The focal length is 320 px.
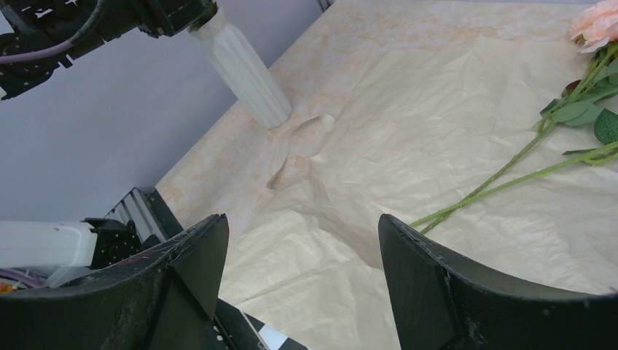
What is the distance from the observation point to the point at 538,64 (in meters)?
0.46

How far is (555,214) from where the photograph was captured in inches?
13.48

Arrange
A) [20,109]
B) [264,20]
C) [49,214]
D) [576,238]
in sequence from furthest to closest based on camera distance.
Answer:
[264,20], [49,214], [20,109], [576,238]

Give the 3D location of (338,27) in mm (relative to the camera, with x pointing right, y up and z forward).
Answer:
(73, 372, 780)

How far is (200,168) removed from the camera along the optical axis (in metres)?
0.71

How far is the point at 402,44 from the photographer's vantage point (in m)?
0.63

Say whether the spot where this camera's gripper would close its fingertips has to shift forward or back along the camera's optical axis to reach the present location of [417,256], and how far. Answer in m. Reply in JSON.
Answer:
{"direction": "back", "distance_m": 0.052}

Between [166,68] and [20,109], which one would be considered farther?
[166,68]

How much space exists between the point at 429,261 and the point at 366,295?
276mm

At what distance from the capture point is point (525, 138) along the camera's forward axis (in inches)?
16.12

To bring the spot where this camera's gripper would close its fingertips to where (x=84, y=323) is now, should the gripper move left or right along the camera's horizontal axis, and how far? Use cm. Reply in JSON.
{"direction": "left", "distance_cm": 3.5}

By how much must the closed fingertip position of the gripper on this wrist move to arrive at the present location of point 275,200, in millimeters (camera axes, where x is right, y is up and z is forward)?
(-50, -16, 346)

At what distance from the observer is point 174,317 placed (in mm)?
90

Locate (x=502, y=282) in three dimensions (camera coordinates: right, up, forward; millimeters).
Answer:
(45, -25, 73)

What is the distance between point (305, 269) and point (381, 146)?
0.778ft

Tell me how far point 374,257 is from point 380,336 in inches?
3.69

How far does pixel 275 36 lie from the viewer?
86.8 centimetres

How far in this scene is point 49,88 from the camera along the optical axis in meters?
0.61

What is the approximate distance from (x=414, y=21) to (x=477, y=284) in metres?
0.71

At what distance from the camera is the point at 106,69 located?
0.66m

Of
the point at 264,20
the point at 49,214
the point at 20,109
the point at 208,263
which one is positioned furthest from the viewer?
the point at 264,20

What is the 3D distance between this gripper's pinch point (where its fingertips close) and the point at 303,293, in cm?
25.0

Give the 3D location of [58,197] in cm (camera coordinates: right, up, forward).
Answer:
(-56.1, -4.5, 69.6)

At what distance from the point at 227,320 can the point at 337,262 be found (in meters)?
0.21

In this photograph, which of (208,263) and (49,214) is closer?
(208,263)

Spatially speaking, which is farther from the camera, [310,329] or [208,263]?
[310,329]

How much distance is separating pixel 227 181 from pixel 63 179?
1.247 feet
